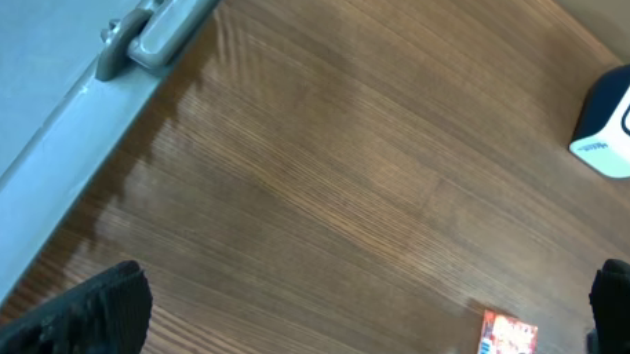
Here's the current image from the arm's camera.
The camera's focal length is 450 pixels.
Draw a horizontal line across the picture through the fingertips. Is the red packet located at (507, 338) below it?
Yes

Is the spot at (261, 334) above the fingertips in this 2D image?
No

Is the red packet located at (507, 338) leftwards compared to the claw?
No

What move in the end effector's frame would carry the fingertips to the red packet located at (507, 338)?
Right: 14.0cm, then down: 33.2cm, then forward: 25.1cm

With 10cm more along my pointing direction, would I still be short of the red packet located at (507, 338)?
Yes

